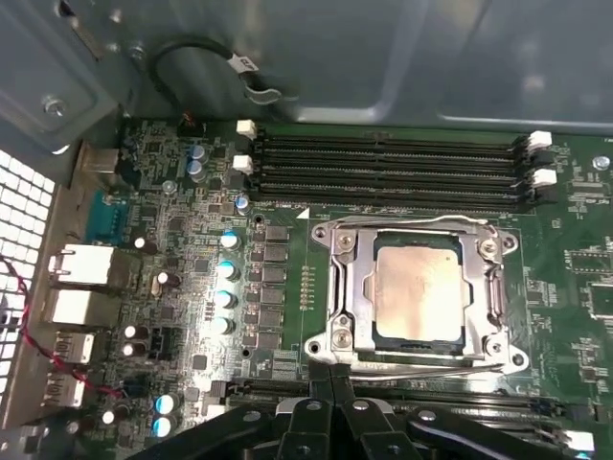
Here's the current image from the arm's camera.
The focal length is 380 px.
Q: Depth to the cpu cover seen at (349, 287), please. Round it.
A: 18 cm from the camera.
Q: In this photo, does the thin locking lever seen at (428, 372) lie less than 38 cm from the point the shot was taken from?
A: yes
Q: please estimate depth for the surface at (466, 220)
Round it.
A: It's roughly 19 cm from the lens.
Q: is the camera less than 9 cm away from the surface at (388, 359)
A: no
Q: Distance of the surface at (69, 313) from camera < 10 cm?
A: no
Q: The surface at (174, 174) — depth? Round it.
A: 20 cm, roughly.
